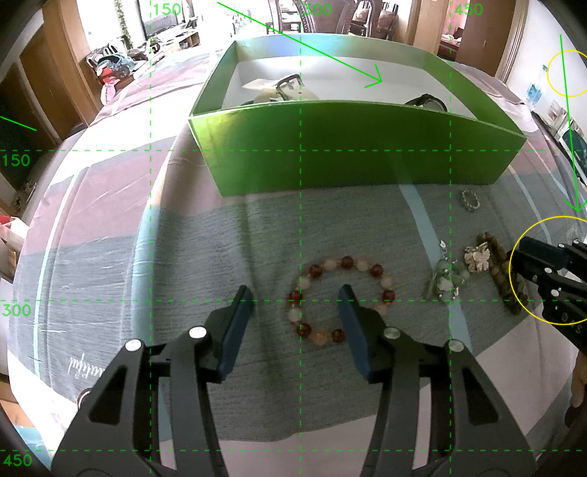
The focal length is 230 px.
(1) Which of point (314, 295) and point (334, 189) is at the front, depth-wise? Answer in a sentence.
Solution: Between point (314, 295) and point (334, 189), the one that comes first in depth is point (314, 295).
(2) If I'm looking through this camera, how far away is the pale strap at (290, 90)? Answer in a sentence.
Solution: Looking through the camera, the pale strap at (290, 90) is about 0.134 metres away.
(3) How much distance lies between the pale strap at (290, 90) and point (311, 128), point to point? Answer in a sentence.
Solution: The Euclidean distance from the pale strap at (290, 90) to point (311, 128) measures 0.046 metres.
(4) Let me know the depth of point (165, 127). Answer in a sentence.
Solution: From where the picture was taken, point (165, 127) is about 0.223 metres away.
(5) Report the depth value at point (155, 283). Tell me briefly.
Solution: The photo places point (155, 283) at a depth of 0.119 metres.
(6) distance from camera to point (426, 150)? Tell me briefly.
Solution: Point (426, 150) is at a depth of 0.131 metres.
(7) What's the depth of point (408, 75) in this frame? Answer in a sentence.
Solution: From where the picture was taken, point (408, 75) is about 0.240 metres away.
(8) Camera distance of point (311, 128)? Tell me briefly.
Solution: The distance between the lens and point (311, 128) is 0.116 metres.
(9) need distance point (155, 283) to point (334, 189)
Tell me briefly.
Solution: As the crow flies, point (155, 283) to point (334, 189) is 0.140 metres.
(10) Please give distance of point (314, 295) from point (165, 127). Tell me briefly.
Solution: The distance of point (314, 295) from point (165, 127) is about 0.257 metres.
